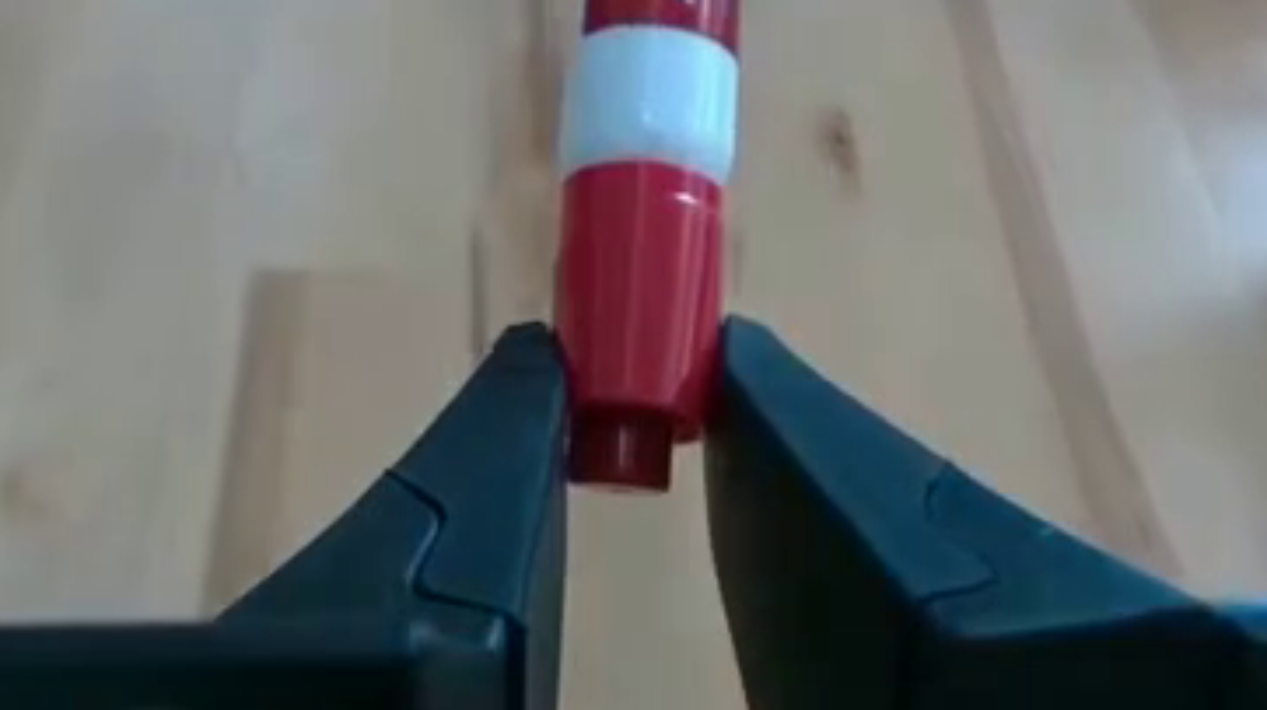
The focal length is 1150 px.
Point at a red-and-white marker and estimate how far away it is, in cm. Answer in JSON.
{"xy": [645, 145], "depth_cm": 10.5}
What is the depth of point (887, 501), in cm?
7.1
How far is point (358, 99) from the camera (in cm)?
25.3
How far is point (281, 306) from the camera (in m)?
0.22
